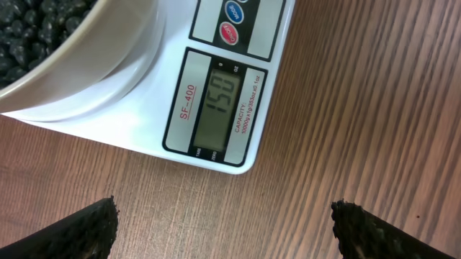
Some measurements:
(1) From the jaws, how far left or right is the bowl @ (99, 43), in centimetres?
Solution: 4.4 cm to the left.
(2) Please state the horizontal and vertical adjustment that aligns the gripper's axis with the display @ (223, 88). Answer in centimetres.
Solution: 0.4 cm to the left, 2.9 cm up.
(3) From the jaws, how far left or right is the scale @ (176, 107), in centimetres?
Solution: 3.4 cm to the left.
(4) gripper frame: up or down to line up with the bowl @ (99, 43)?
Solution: Up.
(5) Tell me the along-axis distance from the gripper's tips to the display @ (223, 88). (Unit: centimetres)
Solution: 7.9 cm.
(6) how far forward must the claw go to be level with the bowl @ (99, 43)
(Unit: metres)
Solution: 0.014 m.
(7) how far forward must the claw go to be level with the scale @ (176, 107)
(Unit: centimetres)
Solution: 7.1 cm.
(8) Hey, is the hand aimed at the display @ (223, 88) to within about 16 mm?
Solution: No.
